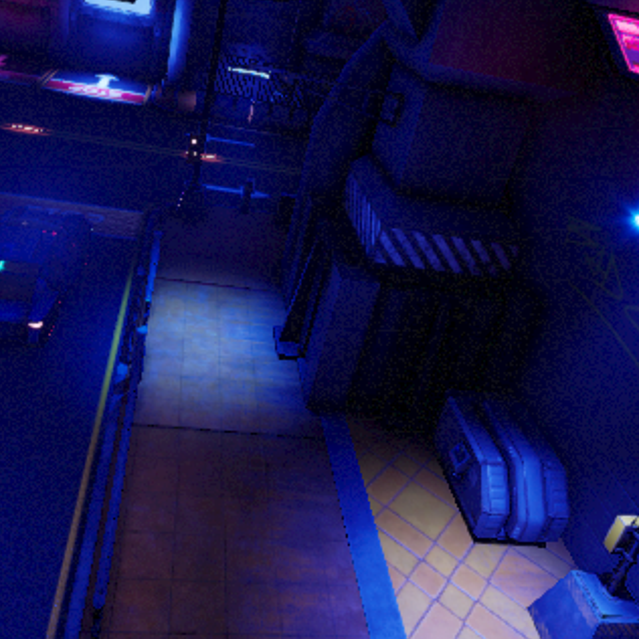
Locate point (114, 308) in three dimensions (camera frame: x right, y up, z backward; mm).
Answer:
(-4501, 329, -14086)

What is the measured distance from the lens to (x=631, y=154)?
10.0 meters

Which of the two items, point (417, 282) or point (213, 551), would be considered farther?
point (417, 282)

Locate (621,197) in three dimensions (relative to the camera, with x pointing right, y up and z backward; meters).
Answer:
(4.74, 1.99, -10.20)

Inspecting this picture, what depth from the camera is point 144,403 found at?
38.0ft

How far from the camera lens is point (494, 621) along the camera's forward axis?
9.70 m

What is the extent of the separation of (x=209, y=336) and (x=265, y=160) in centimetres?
1305

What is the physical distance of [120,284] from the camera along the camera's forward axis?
1496 cm

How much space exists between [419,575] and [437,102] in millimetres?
7291

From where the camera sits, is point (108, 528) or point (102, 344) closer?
point (108, 528)

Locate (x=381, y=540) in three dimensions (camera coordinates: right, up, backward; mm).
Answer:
(894, -3188, -10365)

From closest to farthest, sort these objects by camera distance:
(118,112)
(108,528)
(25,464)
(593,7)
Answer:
1. (108,528)
2. (593,7)
3. (25,464)
4. (118,112)

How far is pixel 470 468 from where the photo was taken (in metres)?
10.8

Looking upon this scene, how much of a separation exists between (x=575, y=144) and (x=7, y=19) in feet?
99.4

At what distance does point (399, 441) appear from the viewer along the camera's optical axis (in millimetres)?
12343

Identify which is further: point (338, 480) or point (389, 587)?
point (338, 480)

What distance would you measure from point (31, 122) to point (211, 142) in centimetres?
684

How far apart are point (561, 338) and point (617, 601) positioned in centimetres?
407

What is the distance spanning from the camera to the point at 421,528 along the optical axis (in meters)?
10.8

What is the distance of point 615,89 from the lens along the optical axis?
1042cm

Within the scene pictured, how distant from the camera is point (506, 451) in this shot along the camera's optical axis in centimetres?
1066

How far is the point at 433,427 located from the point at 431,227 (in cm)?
365

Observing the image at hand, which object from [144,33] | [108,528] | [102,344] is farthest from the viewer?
[144,33]
